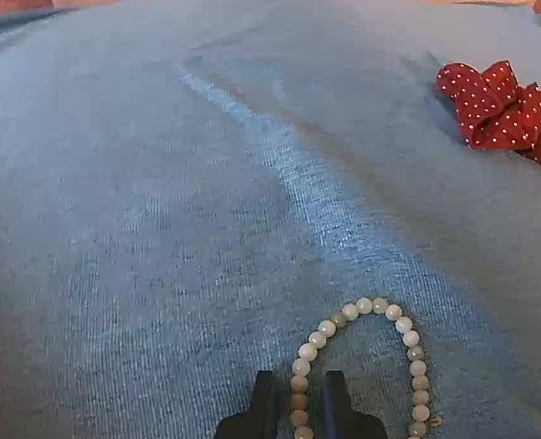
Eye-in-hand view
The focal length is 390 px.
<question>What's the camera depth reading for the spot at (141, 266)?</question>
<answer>5.5 in</answer>
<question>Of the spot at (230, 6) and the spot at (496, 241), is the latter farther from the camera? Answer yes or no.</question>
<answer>no</answer>
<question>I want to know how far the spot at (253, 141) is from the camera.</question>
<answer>7.3 in</answer>
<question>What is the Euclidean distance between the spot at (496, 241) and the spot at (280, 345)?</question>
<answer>4.4 in</answer>
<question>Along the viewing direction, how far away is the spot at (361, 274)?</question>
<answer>5.6 in</answer>
